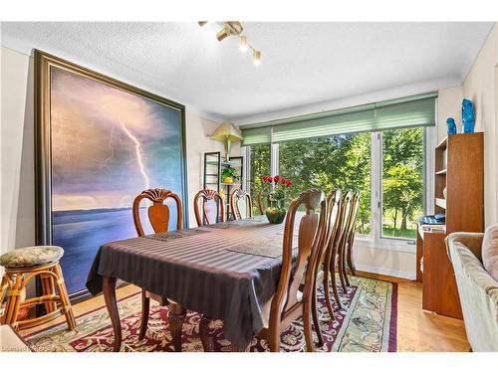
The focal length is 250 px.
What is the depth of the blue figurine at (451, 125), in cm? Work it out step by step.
Opposite edges: (450, 117), (452, 134)
Actual size ≈ 17.2 cm
Size in the image = √((452 − 450)² + (134 − 117)²) = 17 px
Distance from the camera = focal length × actual size / size in the image = 250 × 17.2 / 17 = 252.9 cm
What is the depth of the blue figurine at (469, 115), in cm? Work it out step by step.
Opposite edges: (468, 98), (468, 133)
Actual size ≈ 30.1 cm
Size in the image = 133 − 98 = 35 px
Distance from the camera = focal length × actual size / size in the image = 250 × 30.1 / 35 = 215.0 cm
